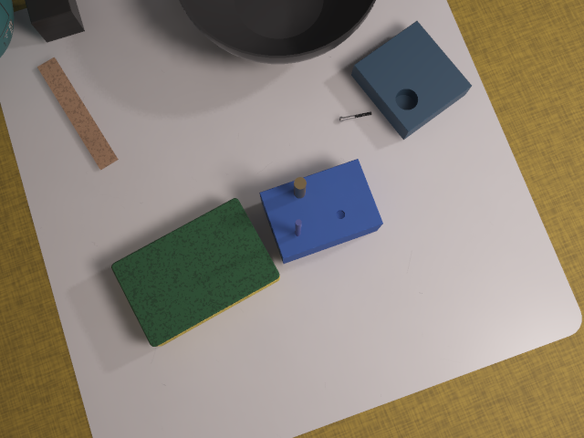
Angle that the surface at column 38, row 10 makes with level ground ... 0 deg
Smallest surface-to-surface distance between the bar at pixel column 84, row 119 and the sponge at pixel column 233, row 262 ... 7.9 cm
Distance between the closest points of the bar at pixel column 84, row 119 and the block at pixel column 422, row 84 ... 20.3 cm
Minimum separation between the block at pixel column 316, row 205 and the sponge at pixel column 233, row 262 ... 0.7 cm
